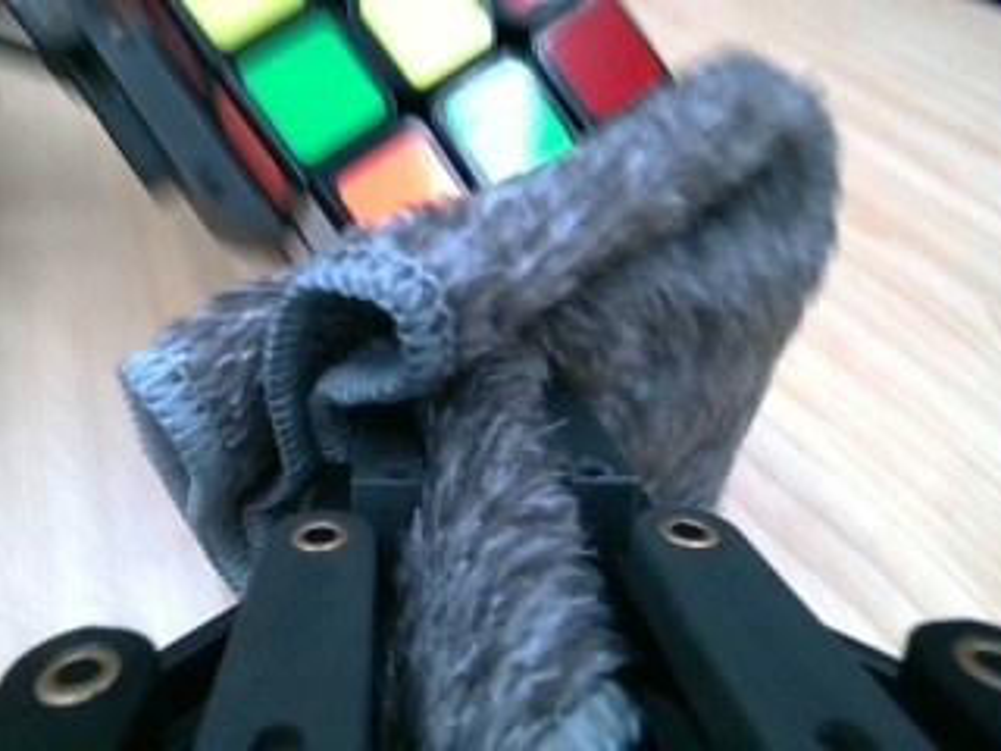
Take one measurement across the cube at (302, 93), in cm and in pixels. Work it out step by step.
Real span ≈ 2.2 cm
Edge pixels: (265, 118), (359, 56)
Span in pixels = √((359 − 265)² + (118 − 56)²) = 113 px
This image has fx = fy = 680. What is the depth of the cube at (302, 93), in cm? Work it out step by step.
Distance from the camera = focal length × real span / span in pixels = 680 × 2.2 / 113 = 13.2 cm
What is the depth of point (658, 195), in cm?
8.9
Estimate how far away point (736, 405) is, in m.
0.112
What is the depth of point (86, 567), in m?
0.176
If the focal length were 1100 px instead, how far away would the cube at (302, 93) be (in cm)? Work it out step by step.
Distance from the camera = focal length × real span / span in pixels = 1100 × 2.2 / 113 = 21.4 cm
